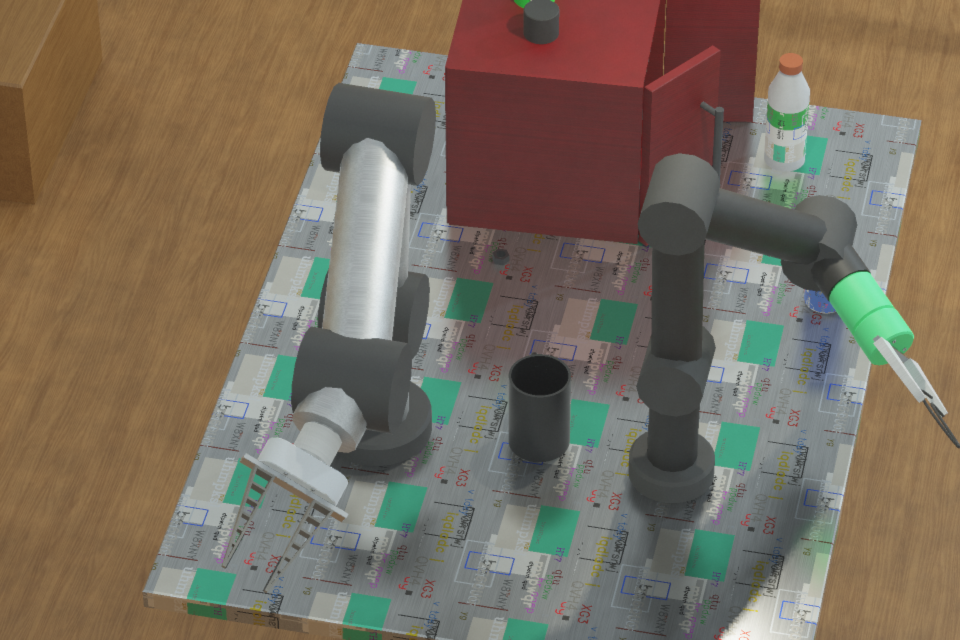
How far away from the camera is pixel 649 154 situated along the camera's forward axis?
469.0 centimetres

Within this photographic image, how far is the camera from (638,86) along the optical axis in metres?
4.627

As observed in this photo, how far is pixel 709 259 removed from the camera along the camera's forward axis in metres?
4.780

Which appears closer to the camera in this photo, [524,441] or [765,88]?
[524,441]

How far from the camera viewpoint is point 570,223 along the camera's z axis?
15.733 ft

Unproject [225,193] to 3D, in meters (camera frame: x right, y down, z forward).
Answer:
(-0.398, -0.198, 5.842)

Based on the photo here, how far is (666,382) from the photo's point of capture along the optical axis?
14.220 feet

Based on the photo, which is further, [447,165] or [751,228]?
[447,165]

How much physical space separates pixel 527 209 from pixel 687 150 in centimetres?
22.0

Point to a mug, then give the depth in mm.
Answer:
(539, 407), 4449 mm

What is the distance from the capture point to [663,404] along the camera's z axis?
171.62 inches

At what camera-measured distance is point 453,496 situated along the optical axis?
4.469m

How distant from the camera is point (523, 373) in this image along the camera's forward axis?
14.769 ft

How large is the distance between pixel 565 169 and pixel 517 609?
2.183ft

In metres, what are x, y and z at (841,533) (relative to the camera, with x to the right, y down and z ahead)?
(0.513, 0.303, 5.299)

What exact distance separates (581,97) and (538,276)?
0.251 metres

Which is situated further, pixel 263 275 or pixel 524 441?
pixel 263 275

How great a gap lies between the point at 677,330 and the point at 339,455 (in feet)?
1.571
